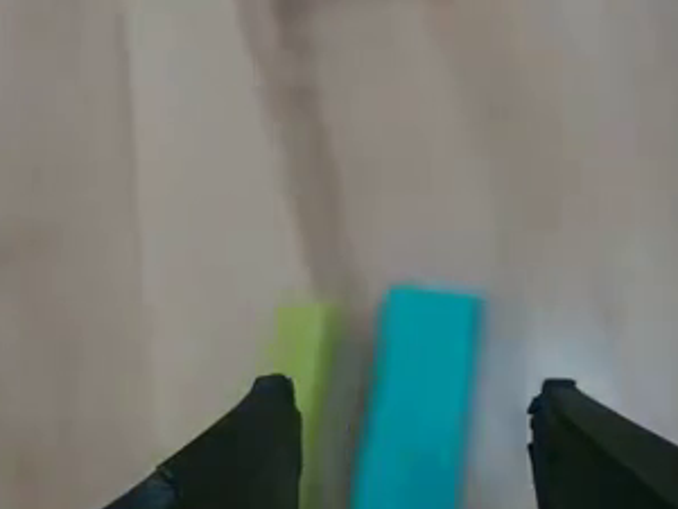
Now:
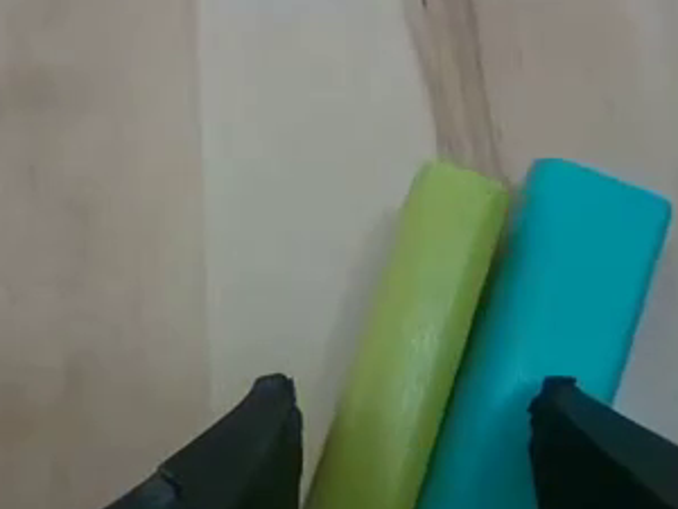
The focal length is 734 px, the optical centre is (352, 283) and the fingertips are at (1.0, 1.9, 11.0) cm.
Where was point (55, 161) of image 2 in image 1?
[46, 292]
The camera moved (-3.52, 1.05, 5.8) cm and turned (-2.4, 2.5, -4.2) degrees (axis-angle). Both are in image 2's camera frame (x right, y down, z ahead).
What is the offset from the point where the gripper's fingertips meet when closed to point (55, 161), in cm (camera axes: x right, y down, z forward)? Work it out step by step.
In image 1: (46, 292)
Lens distortion: small
Corrected for the turn = (46, 292) rotated by (2.4, -2.5, 4.2) degrees = (9, 237)
Disparity in y = 237 - 161 = 76 px
Pixels from centre = 237 - 283 = -46 px
Depth = (focal length * move down - pixels from centre * move ahead) / disparity = (734 * 1.05 - (-46) * 5.8) / 76 = (770.7 - (-266.8)) / 76 = 1037.5 / 76 = 13.7 cm
Right of the camera = (x - centre x) * depth / focal length = (55 - 352) * 13.7 / 734 = -5.5 cm
Down from the camera = (y - centre y) * depth / focal length = (161 - 283) * 13.7 / 734 = -2.3 cm
Offset = (right, down, depth) - fingertips = (-5.5, -2.3, 13.7) - (1.0, 1.9, 11.0) = (-6.5, -4.2, 2.7) cm
Is that point where the fingertips would close? no
